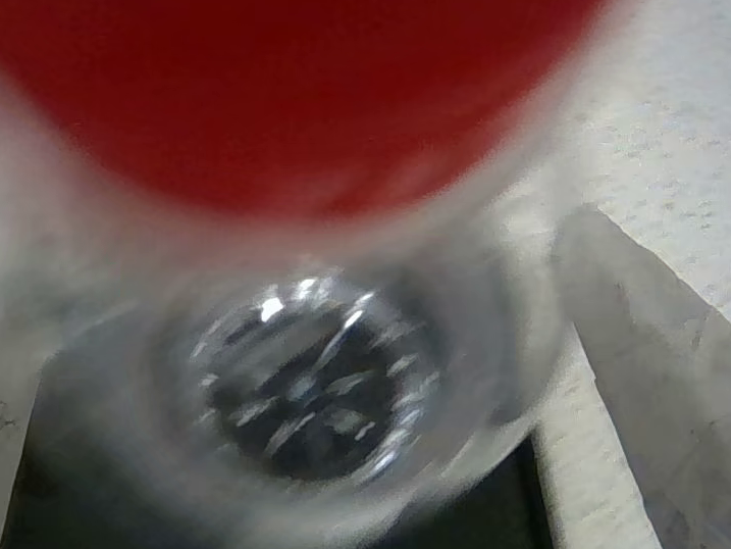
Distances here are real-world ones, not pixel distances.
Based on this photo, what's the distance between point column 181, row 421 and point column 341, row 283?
Roughly 5.3 cm in a straight line.
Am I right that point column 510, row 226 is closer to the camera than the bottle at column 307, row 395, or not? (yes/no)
No.
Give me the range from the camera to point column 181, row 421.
The depth is 15.8 cm.
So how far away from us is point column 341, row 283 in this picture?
Maybe 16.8 cm.
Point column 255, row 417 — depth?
The camera is 15.8 cm from point column 255, row 417.
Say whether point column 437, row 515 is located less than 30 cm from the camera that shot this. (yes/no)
Yes.
